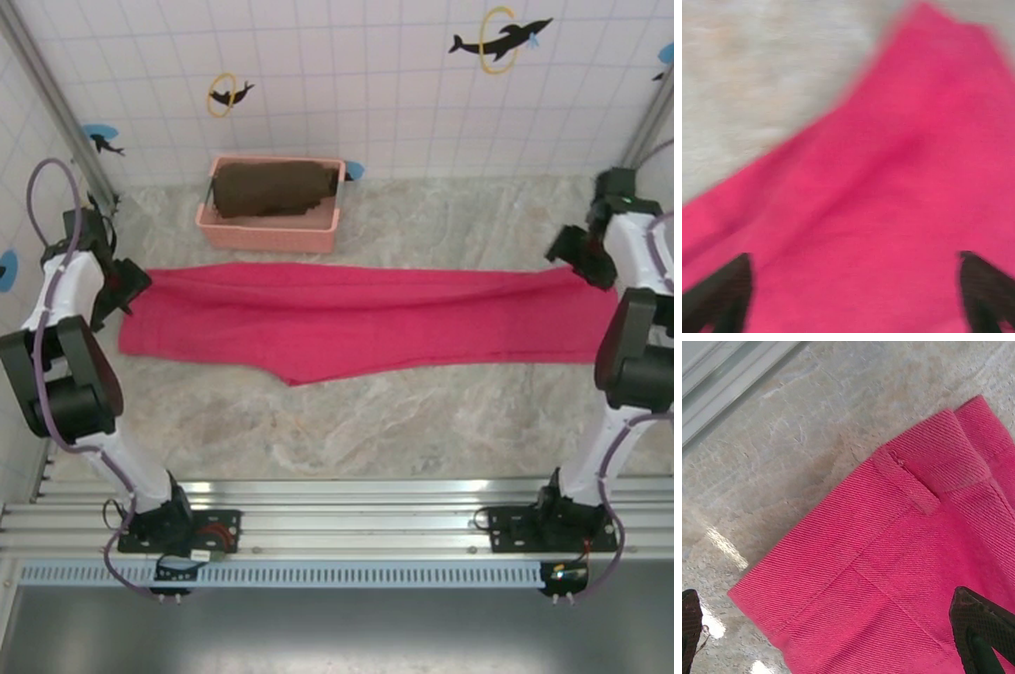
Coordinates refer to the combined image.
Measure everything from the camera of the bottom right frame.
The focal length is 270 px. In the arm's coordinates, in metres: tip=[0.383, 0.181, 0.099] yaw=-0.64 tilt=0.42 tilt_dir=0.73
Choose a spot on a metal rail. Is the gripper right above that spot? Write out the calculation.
Metal rail: at (684, 425)
Spot straight below the gripper: (814, 555)
Offset right in the picture ~ -0.090 m
Offset up in the picture ~ 0.089 m
Picture right, in the arm's axes = (cos(yaw), sin(yaw)) = (cos(-0.64), sin(-0.64)) = (0.802, -0.597)
Picture up, in the arm's axes = (-sin(yaw), cos(yaw)) = (0.597, 0.802)
Move = offset right * picture right + offset up * picture up = -0.090 * (0.802, -0.597) + 0.089 * (0.597, 0.802) = (-0.019, 0.125) m
Goal = tip + move = (0.383, 0.181) + (-0.019, 0.125) = (0.364, 0.306) m
Length of the move = sqrt((-0.019)**2 + 0.125**2) = 0.126 m
Lined up (within 0.02 m)? 0.126 >= 0.02, so no
